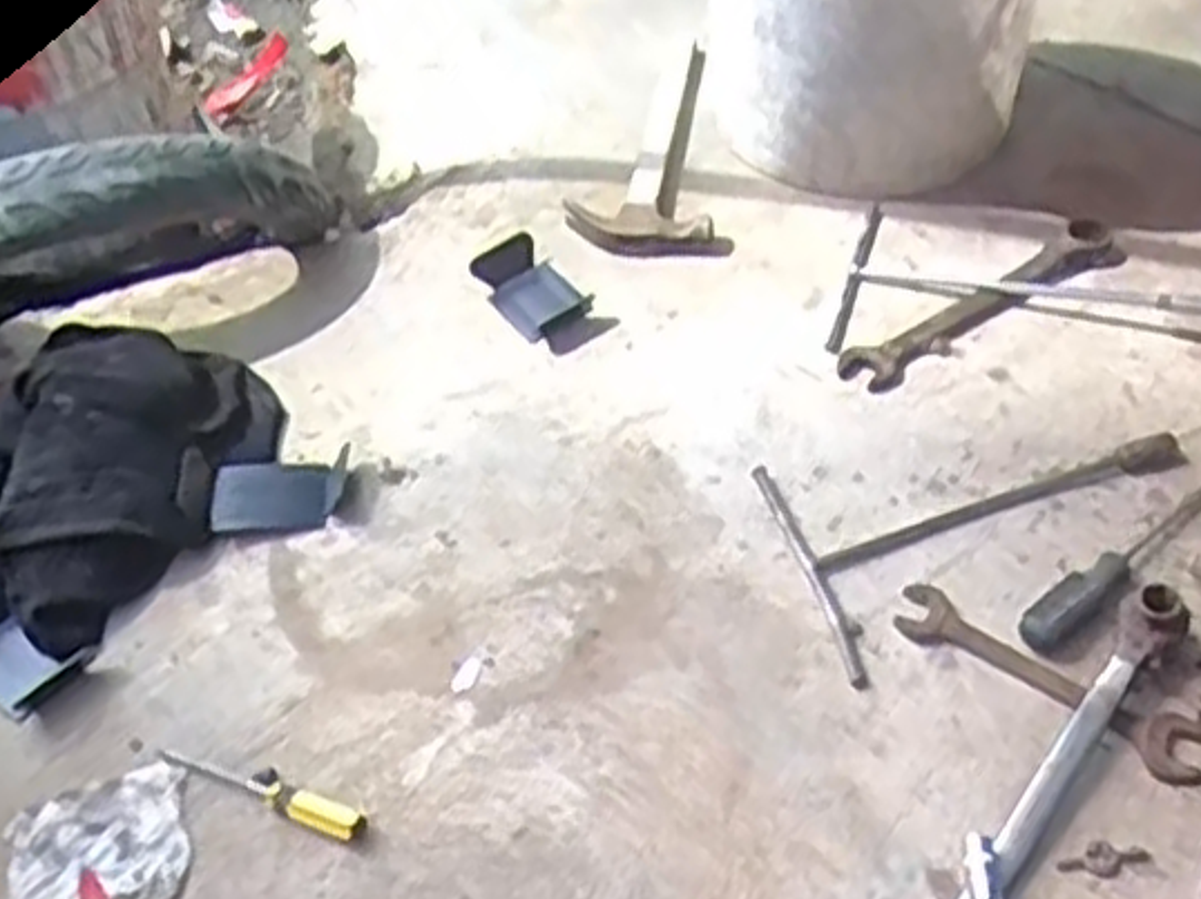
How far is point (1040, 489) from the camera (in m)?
0.90
